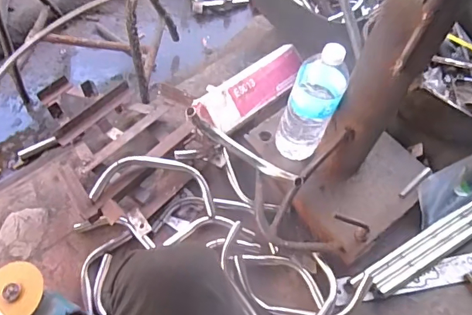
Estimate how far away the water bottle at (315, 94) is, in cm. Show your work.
Edges: (336, 42), (292, 160)
Physical span ≈ 21.3 cm
Apparent span = √((336 - 292)² + (160 - 42)²) = 126 px
Focal length ≈ 450 px
Depth = focal length × physical span / apparent span = 450 × 21.3 / 126 = 76.1 cm
